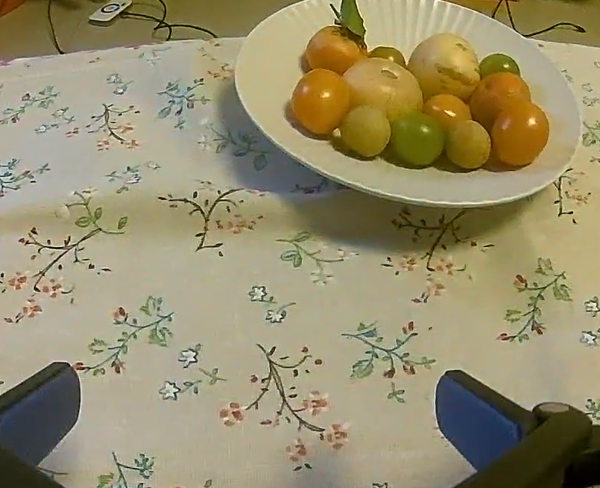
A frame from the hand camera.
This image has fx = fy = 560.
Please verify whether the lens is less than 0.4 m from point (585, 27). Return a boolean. False
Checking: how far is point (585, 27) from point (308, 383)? ~1.205 m.
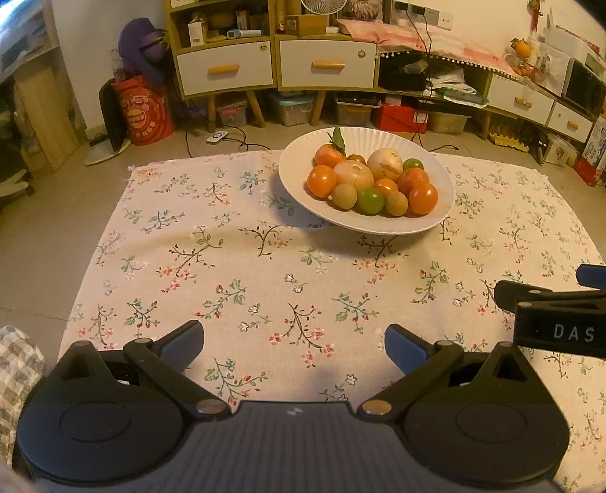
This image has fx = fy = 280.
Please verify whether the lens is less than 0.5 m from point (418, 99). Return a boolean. False
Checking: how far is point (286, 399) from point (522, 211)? ~0.415 m.
